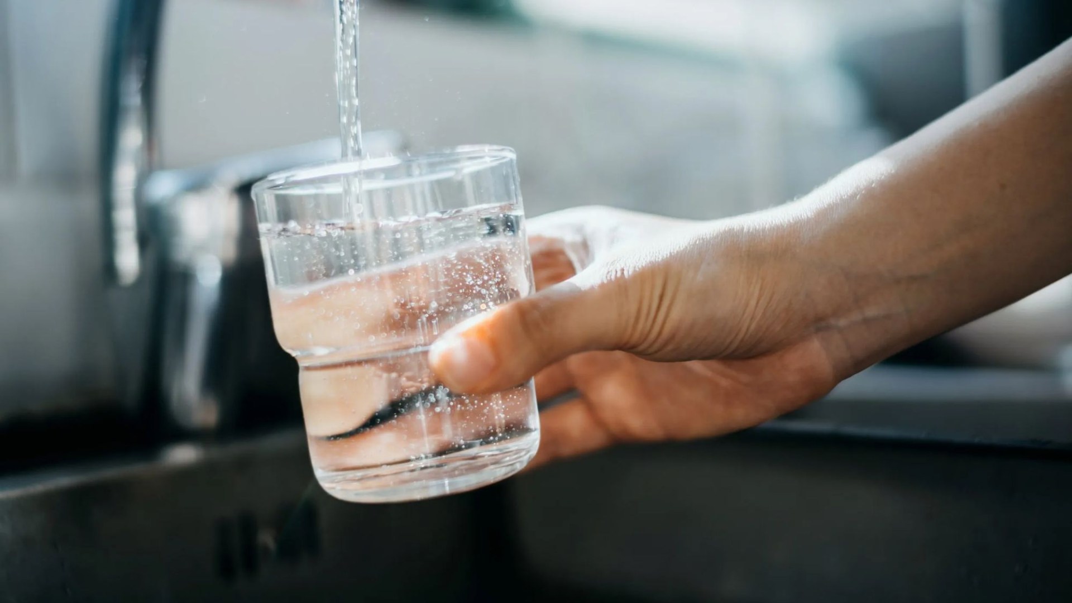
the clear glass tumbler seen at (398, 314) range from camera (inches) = 16
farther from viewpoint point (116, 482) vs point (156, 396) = point (156, 396)
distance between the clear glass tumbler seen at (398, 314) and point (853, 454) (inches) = 8
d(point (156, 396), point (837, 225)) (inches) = 11
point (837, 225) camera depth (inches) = 19
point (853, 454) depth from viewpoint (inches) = 21
